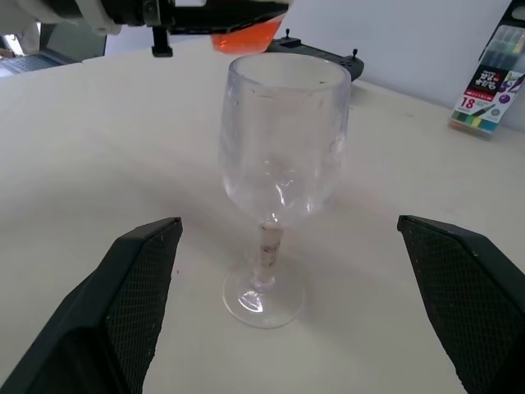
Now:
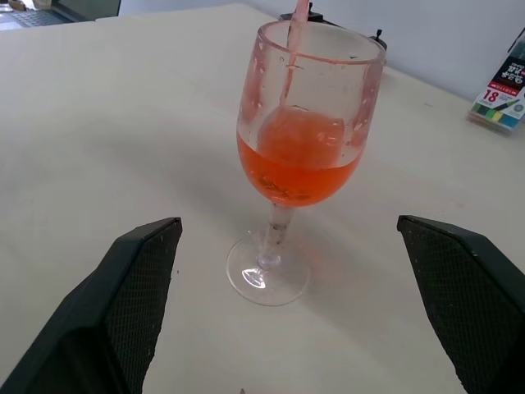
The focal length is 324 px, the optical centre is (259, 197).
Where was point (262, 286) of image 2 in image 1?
[259, 309]
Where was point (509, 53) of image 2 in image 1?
[479, 62]
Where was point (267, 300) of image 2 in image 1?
[265, 322]
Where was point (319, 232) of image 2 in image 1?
[312, 250]
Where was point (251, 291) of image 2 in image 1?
[248, 316]
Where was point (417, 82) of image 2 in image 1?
[396, 95]
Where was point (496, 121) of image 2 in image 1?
[476, 127]
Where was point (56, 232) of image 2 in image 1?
[50, 273]
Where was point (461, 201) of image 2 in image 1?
[449, 207]
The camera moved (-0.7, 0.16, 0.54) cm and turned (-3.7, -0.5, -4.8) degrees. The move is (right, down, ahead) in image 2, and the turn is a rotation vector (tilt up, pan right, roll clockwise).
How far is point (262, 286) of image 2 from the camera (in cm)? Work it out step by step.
In image 1: (259, 309)
Lens distortion: small
With the camera's turn undone = (259, 309) rotated by (3.7, 0.5, 4.8) degrees = (253, 286)
Disparity in x = 253 - 262 = -9 px, too small to triangulate
Depth by eye ~ 24.5 cm
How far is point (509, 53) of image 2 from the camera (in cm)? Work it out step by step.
In image 1: (479, 62)
Lens distortion: small
With the camera's turn undone = (479, 62) rotated by (3.7, 0.5, 4.8) degrees = (501, 56)
Disparity in x = 501 - 509 = -8 px, too small to triangulate
Depth by eye ~ 48.7 cm
